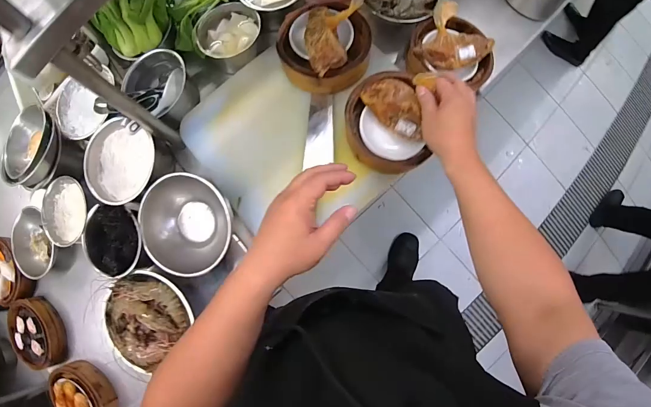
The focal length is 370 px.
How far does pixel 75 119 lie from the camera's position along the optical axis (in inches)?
25.47

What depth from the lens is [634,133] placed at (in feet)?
5.01

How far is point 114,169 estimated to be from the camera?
0.65 metres

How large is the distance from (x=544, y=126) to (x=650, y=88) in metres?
0.97

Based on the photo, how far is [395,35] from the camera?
2.262 feet

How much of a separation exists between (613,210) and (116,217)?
201.2 centimetres

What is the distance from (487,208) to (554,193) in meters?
1.37

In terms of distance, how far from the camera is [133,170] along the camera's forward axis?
66.3 cm

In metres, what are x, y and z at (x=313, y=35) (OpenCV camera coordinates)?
(-0.020, -0.269, 0.554)

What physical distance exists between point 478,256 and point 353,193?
271 millimetres

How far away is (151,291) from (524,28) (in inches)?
38.72

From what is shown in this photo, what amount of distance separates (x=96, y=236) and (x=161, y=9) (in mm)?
451

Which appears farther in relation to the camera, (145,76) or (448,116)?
(145,76)

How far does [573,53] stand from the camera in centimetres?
150.3

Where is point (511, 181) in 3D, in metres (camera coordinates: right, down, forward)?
(0.841, -0.083, 1.535)

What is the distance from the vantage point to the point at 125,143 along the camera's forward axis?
2.107 feet

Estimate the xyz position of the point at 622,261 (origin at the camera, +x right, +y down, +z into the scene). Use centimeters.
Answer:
(147.0, 34.2, 139.8)

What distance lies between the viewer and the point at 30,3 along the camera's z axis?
23.9cm

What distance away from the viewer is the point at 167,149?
2.231 feet
